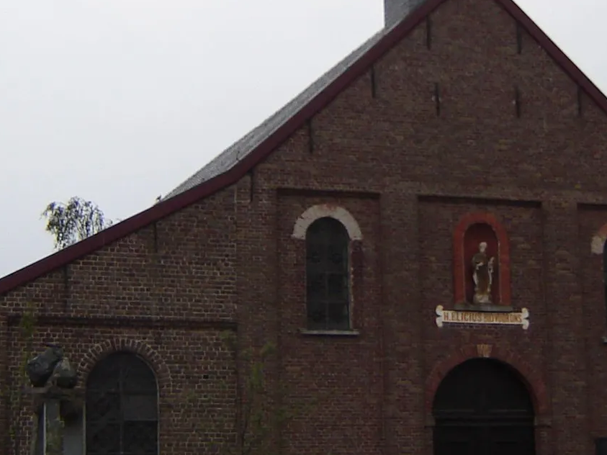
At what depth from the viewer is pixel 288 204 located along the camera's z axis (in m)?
24.8

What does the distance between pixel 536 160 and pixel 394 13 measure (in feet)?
13.9

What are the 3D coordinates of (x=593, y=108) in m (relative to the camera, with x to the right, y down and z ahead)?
(5.15, -2.11, 26.99)

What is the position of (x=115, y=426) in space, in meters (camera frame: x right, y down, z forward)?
(-2.80, 2.95, 23.25)

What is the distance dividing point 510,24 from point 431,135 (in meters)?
2.66

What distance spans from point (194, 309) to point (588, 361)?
6902 mm

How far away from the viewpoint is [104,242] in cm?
2335

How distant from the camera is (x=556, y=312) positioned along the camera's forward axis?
25845mm

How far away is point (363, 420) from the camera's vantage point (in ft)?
80.4

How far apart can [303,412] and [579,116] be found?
7.32 metres

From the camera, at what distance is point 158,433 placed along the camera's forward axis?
23.4 metres

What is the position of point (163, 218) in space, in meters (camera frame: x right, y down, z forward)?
(-2.16, -0.15, 23.88)

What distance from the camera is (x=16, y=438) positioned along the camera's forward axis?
888 inches

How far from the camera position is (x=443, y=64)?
85.6ft

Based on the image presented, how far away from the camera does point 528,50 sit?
2671 cm

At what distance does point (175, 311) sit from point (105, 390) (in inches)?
62.2

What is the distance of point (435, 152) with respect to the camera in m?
25.7

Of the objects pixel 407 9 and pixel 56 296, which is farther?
pixel 407 9

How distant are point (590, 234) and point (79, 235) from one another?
31.0 metres
